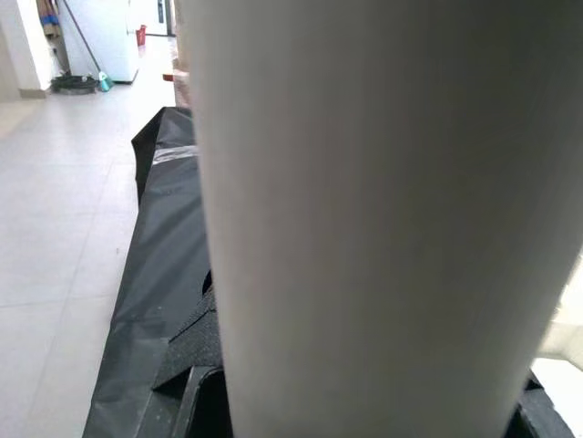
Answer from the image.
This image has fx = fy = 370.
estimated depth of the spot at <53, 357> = 99.7 centimetres
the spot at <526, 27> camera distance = 3.4 centimetres
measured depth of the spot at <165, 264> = 33.6 centimetres
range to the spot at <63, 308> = 114.2 centimetres
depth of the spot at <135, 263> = 33.2 centimetres
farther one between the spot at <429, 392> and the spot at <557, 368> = the spot at <557, 368>
